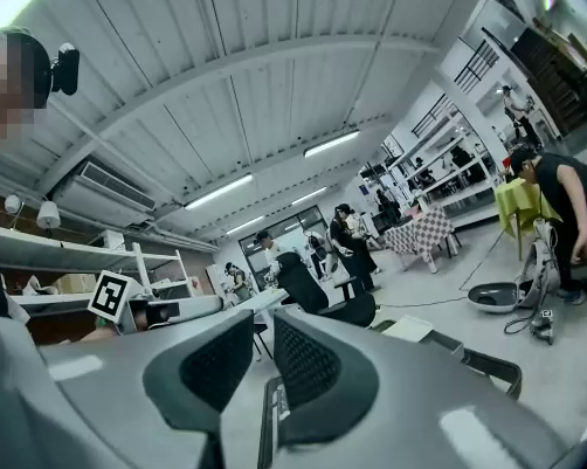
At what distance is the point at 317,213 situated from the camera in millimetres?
5000

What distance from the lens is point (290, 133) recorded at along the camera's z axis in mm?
2700

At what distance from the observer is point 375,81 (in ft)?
7.451

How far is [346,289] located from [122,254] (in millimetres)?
2386

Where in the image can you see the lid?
(415, 330)

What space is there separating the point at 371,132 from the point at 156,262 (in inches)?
208.60

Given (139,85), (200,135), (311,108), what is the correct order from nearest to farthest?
(139,85) < (200,135) < (311,108)

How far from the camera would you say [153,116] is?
3.945ft

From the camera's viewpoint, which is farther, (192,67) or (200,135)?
(200,135)

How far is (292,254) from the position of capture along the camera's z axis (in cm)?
180.2

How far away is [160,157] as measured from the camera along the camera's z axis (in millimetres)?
1725

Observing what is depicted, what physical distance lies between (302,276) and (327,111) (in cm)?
265.6

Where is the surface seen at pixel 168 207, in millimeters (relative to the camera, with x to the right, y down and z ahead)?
(-2229, -469, 2653)

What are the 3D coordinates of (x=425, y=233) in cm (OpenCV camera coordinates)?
(180.3, 0.6, 219.5)

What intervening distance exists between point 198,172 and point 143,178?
850 millimetres

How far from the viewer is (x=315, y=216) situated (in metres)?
4.966

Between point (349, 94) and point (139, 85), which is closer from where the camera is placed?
point (139, 85)

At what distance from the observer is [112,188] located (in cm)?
133.1
